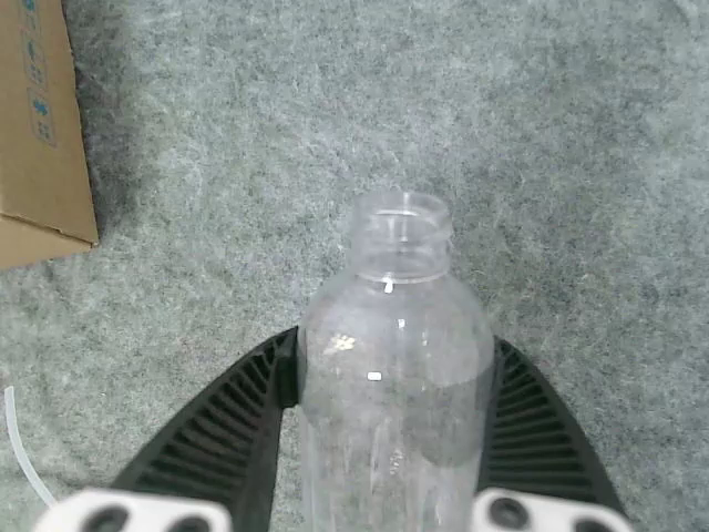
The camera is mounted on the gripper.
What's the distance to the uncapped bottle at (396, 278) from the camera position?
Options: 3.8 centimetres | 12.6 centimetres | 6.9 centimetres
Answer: 12.6 centimetres
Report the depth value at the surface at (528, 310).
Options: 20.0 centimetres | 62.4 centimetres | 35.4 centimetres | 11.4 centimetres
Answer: 20.0 centimetres
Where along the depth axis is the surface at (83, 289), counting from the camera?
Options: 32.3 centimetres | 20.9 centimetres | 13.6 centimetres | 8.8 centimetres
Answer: 20.9 centimetres
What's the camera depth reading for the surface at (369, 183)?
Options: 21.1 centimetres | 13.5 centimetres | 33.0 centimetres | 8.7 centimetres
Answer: 21.1 centimetres
